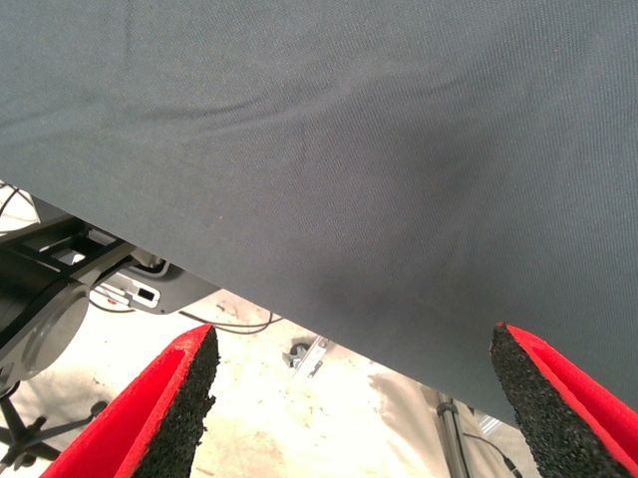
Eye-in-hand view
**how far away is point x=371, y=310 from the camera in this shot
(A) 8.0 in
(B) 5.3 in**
(A) 8.0 in

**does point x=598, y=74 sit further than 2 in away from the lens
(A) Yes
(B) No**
(A) Yes

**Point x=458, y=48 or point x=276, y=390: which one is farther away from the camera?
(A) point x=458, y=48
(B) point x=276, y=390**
(B) point x=276, y=390

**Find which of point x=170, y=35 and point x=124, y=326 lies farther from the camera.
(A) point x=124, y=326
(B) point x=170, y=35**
(A) point x=124, y=326

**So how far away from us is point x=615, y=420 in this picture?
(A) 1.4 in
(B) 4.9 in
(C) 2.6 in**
(C) 2.6 in

